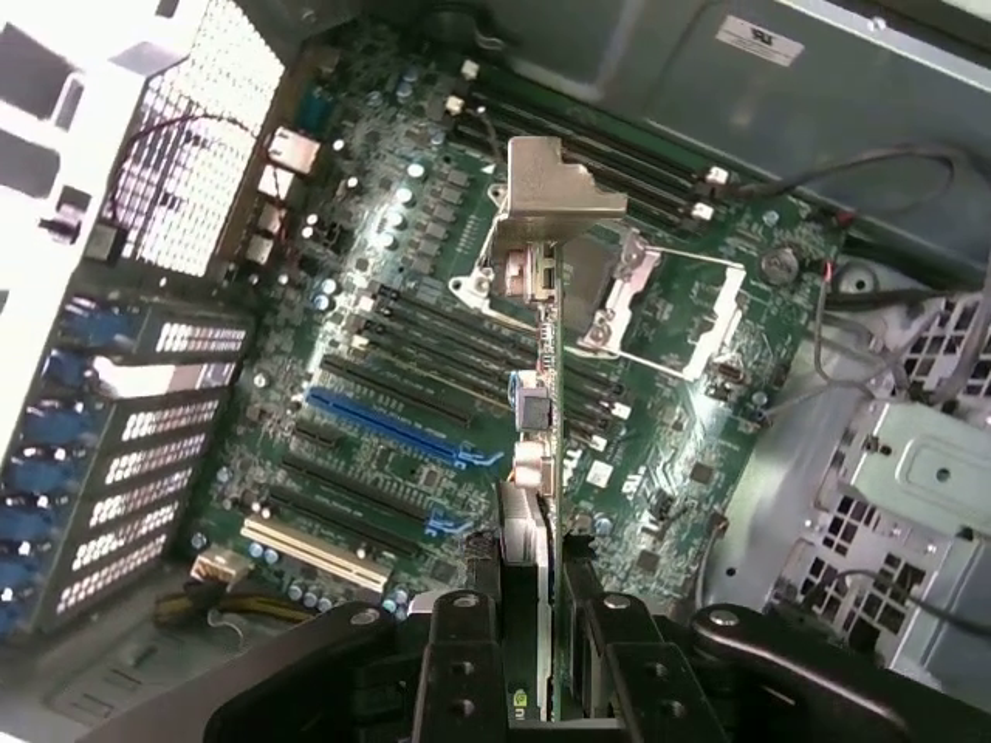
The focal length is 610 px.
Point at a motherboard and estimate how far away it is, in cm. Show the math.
Position in the image: (380, 409)
Edge pixels: (233, 277), (747, 460)
Apparent size = √((747 − 233)² + (460 − 277)²) = 546 px
Actual size ≈ 30.3 cm
Distance = focal length × actual size ÷ apparent size = 610 × 30.3 ÷ 546 = 33.9 cm
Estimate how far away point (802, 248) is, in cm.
33.8
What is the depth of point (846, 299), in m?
0.348
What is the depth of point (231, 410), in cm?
34.7
